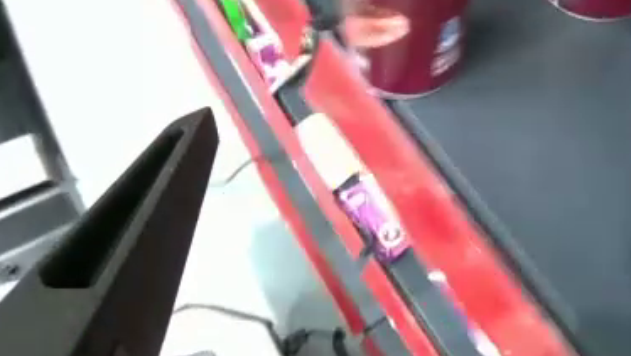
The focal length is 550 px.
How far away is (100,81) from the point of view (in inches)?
61.28

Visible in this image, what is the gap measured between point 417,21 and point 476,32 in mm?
92

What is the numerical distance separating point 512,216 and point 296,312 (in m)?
0.96

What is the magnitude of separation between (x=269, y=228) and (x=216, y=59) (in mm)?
443

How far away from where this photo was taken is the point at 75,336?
0.263 ft

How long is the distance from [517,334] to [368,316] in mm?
833

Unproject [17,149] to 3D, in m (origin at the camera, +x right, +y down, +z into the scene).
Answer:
(-0.238, -0.024, 0.482)

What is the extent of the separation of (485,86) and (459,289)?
0.11m

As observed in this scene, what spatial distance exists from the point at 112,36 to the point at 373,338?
1124 millimetres

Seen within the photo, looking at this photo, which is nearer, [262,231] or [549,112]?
[549,112]

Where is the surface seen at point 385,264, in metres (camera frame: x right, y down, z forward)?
(0.087, 0.105, 0.681)

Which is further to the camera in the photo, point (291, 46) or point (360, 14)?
point (291, 46)

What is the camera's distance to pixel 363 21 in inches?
9.67

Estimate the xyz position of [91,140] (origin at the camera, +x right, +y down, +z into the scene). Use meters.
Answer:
(-0.561, -0.096, 1.496)

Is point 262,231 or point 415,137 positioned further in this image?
point 262,231

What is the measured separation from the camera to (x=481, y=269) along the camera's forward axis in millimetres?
251

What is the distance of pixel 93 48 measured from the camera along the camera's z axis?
1.60 m

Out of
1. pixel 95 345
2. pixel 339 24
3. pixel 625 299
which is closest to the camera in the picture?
pixel 95 345

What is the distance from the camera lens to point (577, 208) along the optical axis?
0.25 m

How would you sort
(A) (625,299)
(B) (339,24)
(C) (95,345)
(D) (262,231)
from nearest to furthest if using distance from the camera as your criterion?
(C) (95,345) → (A) (625,299) → (B) (339,24) → (D) (262,231)

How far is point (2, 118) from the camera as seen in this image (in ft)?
1.65

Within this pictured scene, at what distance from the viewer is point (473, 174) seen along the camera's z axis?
0.883 feet

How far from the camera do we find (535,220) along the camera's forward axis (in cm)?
25.5
